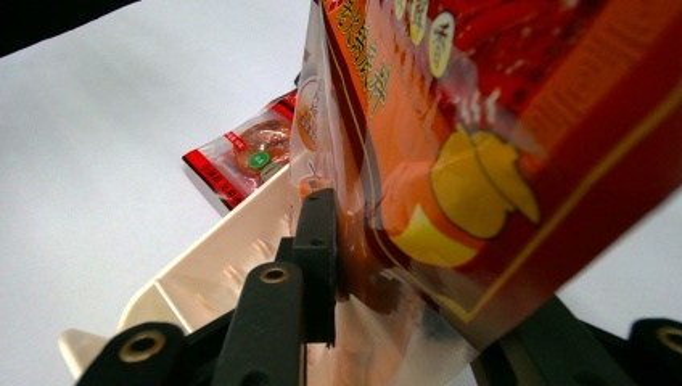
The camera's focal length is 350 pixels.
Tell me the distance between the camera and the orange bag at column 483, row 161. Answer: 4.4 centimetres
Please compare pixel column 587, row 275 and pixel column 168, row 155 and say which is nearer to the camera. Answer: pixel column 587, row 275
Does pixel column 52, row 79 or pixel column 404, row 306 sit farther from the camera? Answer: pixel column 52, row 79
